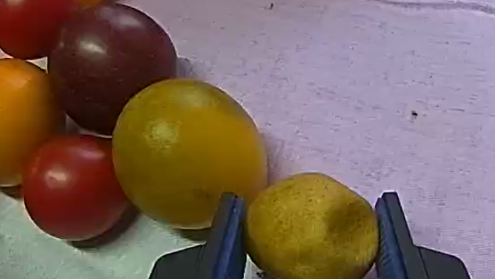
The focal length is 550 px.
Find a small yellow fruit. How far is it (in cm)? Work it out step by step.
Pixel: (310, 229)
Opposite edges: (257, 196), (366, 271)
Size in pixels = sqrt((366 - 257)**2 + (271 - 196)**2) = 132 px
Physical size ~ 2.7 cm
Distance = focal length * physical size / size in pixels = 550 * 2.7 / 132 = 11.2 cm
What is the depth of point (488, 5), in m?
0.19
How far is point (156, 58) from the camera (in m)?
0.15
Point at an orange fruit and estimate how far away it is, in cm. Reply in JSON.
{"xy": [4, 109], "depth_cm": 13.8}
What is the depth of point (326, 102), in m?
0.17
